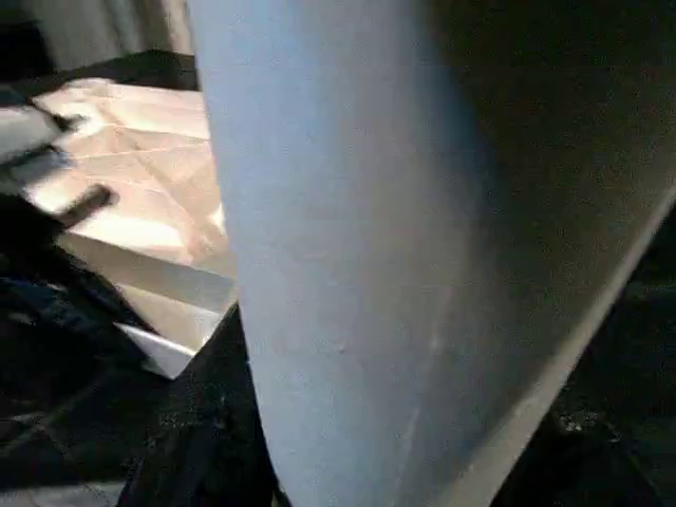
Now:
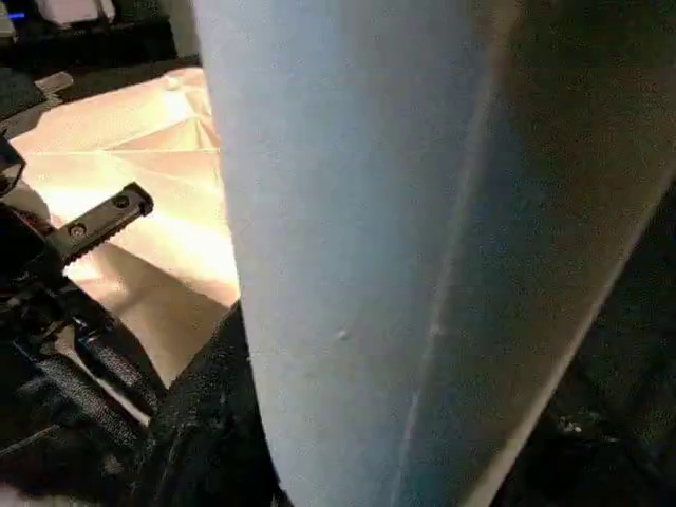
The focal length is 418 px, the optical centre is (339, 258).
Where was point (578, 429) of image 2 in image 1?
on the gripper
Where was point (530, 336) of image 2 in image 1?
on the gripper
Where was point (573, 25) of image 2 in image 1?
on the gripper
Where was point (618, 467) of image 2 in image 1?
on the gripper
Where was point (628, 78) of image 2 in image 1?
on the gripper
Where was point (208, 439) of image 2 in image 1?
on the gripper
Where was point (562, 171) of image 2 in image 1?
on the gripper
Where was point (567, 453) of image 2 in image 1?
on the gripper
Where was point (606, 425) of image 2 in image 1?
on the gripper
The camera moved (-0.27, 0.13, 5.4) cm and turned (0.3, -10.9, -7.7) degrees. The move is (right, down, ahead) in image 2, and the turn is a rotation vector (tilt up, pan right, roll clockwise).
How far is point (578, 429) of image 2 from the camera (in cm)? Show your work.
Match in image 1: it moves with the camera, so can't triangulate
Depth ≈ 6.6 cm
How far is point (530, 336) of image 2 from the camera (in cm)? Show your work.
Match in image 1: it moves with the camera, so can't triangulate
Depth ≈ 5.2 cm
